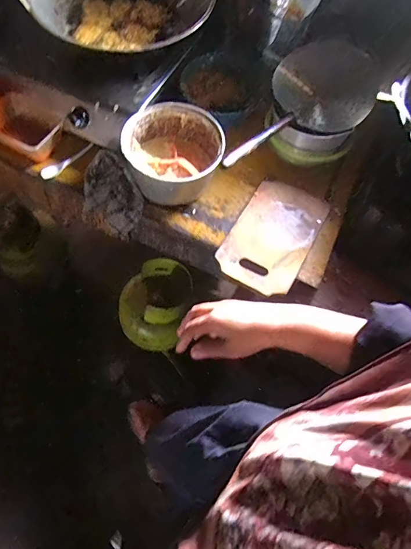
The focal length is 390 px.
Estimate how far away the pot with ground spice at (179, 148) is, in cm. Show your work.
Edges: (120, 146), (226, 146)
Actual size ≈ 22.9 cm
Size in the image = 226 - 120 = 106 px
Distance from the camera = focal length * actual size / size in the image = 390 * 22.9 / 106 = 84.3 cm
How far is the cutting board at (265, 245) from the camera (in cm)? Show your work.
Edges: (299, 188), (246, 287)
Actual size ≈ 23.0 cm
Size in the image = sqrt((299 - 246)^2 + (287 - 188)^2) = 112 px
Distance from the camera = focal length * actual size / size in the image = 390 * 23.0 / 112 = 80.1 cm
